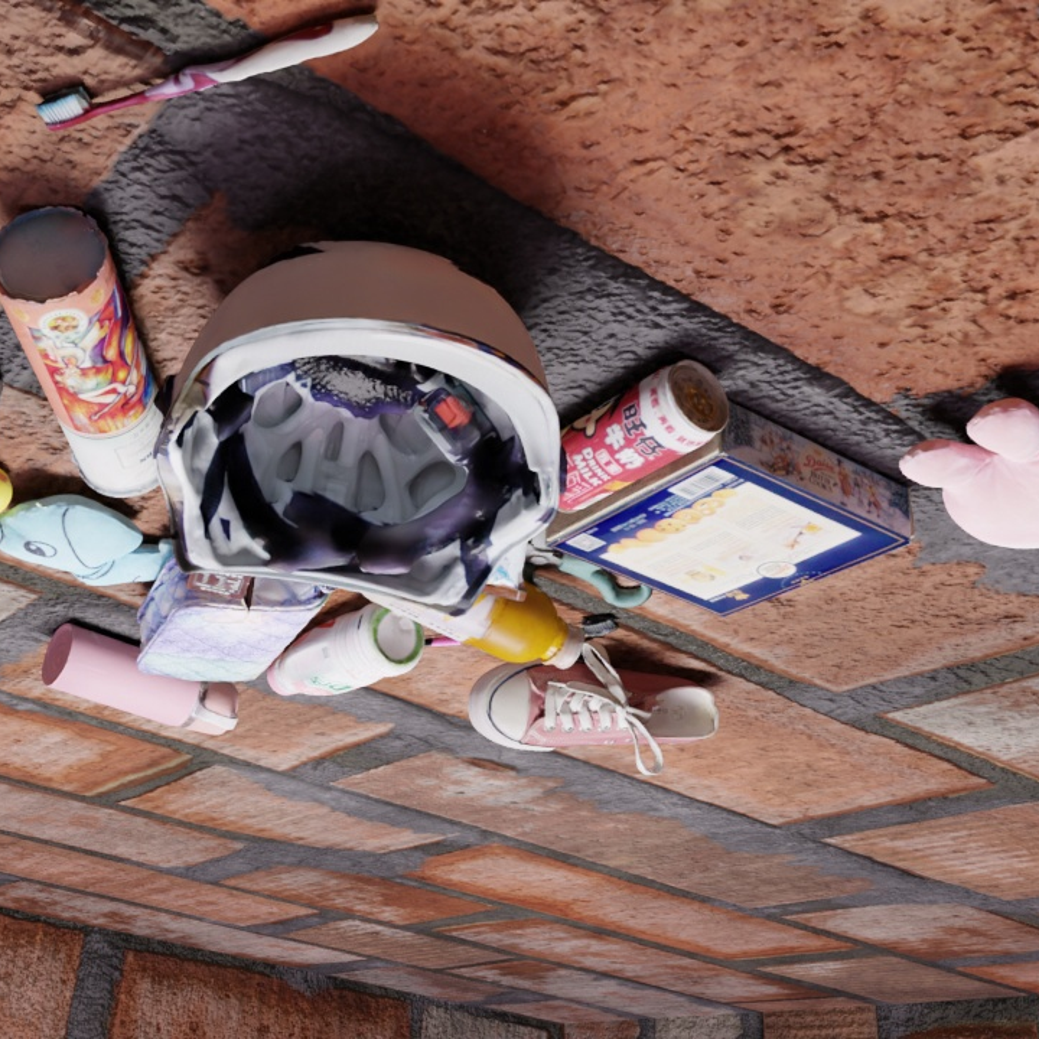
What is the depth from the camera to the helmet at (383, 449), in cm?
75.7
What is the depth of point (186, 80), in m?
0.624
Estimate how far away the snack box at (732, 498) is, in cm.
93.7
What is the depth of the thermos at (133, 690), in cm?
133.0
